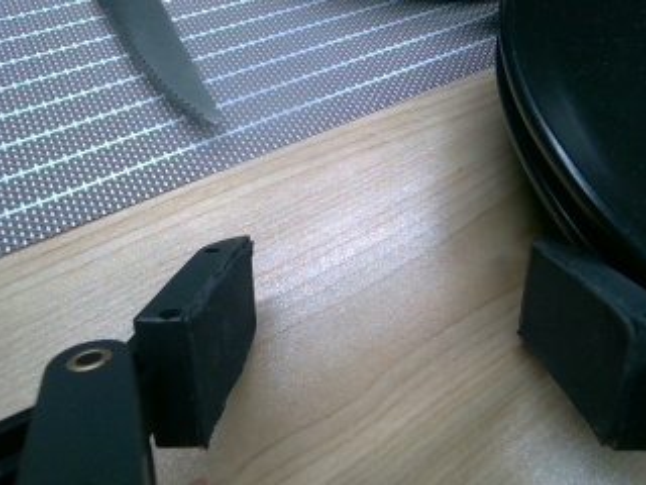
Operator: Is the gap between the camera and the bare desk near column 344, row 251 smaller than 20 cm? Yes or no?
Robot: Yes.
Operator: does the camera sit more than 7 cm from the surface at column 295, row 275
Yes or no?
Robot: Yes.
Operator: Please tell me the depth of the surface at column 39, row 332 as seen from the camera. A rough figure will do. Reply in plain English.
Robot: Its depth is about 10 cm.
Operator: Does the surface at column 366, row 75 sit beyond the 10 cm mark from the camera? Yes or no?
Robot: Yes.
